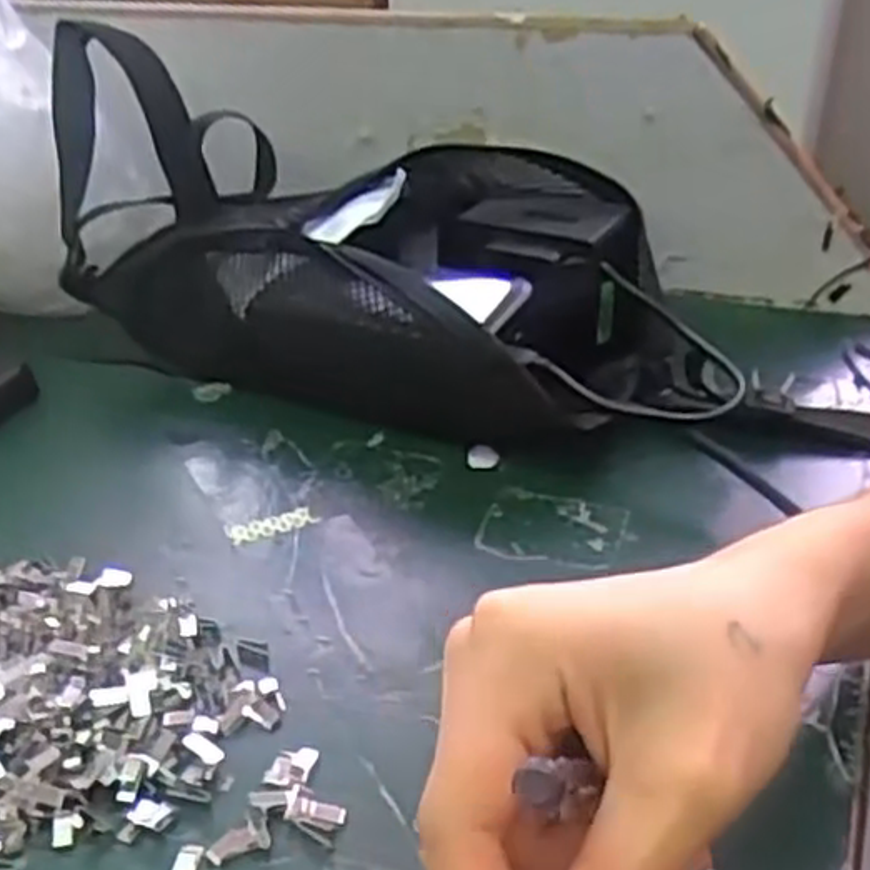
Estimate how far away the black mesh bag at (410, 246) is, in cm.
51.8
